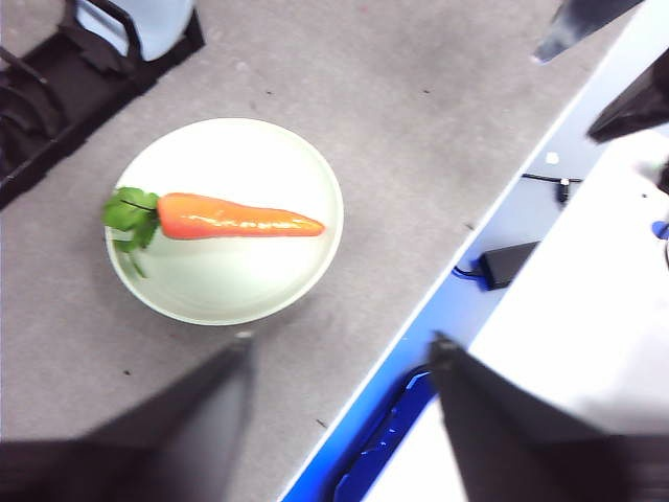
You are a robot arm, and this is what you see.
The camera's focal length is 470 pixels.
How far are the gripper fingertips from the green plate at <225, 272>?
0.298 m
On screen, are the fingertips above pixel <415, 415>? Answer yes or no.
yes
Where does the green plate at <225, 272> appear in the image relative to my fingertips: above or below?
above
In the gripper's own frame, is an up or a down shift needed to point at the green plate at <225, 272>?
down
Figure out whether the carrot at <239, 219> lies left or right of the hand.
left
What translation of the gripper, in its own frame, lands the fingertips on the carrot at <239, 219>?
left by 0.088 m, then down by 0.045 m, then forward by 0.277 m
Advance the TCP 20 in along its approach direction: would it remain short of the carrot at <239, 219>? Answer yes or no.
no
